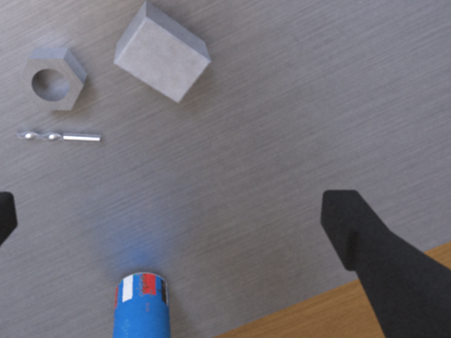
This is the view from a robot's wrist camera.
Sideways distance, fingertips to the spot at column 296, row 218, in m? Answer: Something like 0.100m right.
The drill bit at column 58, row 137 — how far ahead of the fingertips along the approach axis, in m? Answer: Close to 0.210m.
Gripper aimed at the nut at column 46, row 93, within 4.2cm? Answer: no
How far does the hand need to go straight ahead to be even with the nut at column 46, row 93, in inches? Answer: That'd be 7.6in.
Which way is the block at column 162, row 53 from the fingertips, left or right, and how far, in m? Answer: Approximately 0.016m left.
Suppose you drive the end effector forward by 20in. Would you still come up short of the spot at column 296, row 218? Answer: no
